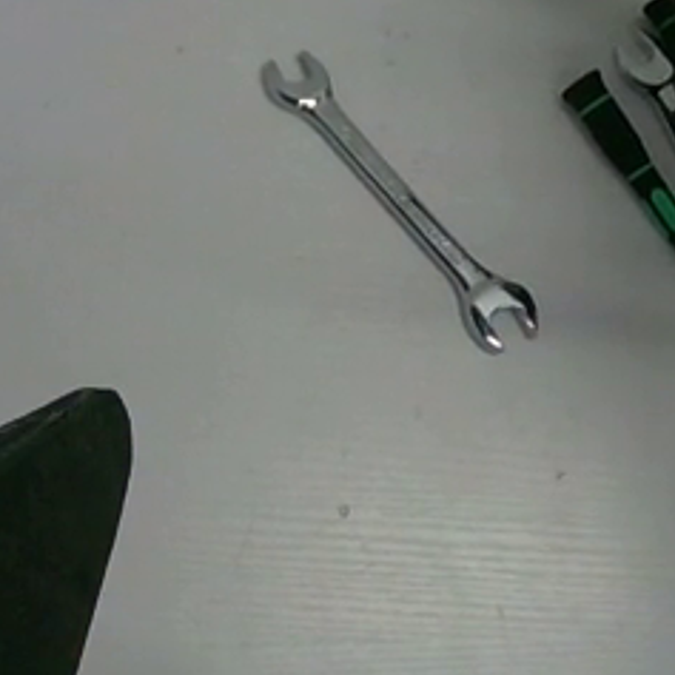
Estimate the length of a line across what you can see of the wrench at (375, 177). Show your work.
Physical size ≈ 12.9 cm
Opposite edges: (271, 63), (497, 311)
Size in the image = √((497 − 271)² + (311 − 63)²) = 336 px
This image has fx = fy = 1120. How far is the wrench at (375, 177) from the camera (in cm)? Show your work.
Distance from the camera = focal length × physical size / size in the image = 1120 × 12.9 / 336 = 43.0 cm
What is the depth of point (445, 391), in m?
0.413
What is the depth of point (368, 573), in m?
0.382
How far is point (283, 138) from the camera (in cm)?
42.1
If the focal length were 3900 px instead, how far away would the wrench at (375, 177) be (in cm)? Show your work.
Distance from the camera = focal length × physical size / size in the image = 3900 × 12.9 / 336 = 149.7 cm
